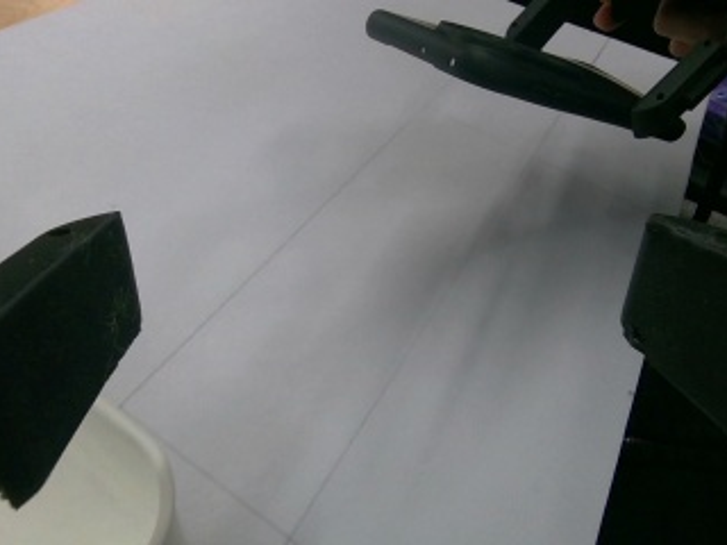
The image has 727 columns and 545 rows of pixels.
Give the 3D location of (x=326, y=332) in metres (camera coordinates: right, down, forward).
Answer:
(-0.019, 0.031, 0.253)

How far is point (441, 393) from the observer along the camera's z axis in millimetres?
242

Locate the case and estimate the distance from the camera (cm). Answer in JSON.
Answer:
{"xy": [503, 62], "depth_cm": 16.3}

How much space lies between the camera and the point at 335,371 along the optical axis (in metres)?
0.240

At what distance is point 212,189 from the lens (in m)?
0.303

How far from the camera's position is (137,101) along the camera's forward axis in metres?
0.345

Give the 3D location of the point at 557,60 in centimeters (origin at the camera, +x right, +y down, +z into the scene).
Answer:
(7.0, -7.7, 18.0)

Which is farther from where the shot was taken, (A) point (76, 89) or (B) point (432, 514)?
(A) point (76, 89)

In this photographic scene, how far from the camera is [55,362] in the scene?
0.220 feet

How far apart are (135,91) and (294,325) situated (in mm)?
227

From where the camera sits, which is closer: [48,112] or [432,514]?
[432,514]

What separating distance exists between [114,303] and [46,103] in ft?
1.070

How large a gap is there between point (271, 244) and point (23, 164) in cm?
16.1

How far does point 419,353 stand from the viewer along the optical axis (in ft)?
0.832

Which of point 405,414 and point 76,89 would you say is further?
point 76,89

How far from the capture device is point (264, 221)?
0.293 m

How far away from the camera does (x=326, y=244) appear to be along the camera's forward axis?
289 mm

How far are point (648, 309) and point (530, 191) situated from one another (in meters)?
0.276
